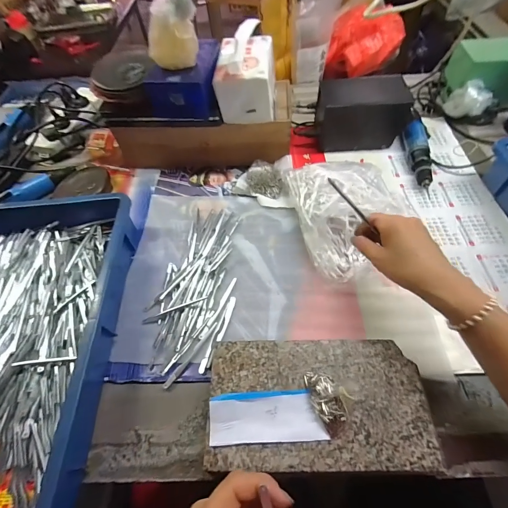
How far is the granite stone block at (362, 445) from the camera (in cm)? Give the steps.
Edge pixels: (204, 453), (443, 456)
Actual span ≈ 28.1 cm
Span in the image = √((443 − 204)² + (456 − 453)²) = 239 px
Focal length ≈ 280 px
Depth = focal length × actual span / span in the image = 280 × 28.1 / 239 = 32.9 cm
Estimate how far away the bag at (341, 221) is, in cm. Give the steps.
Edge pixels: (287, 171), (367, 262)
Actual span ≈ 19.2 cm
Span in the image = √((367 − 287)² + (262 − 171)²) = 121 px
Depth = focal length × actual span / span in the image = 280 × 19.2 / 121 = 44.4 cm
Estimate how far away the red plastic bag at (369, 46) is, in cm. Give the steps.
Edge pixels: (329, 41), (403, 40)
Actual span ≈ 18.4 cm
Span in the image = √((403 − 329)² + (41 − 40)²) = 74 px
Depth = focal length × actual span / span in the image = 280 × 18.4 / 74 = 69.6 cm
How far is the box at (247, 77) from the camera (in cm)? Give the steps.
Edge pixels: (248, 18), (247, 124)
Actual span ≈ 17.8 cm
Span in the image = √((248 − 247)² + (124 − 18)²) = 106 px
Depth = focal length × actual span / span in the image = 280 × 17.8 / 106 = 47.0 cm
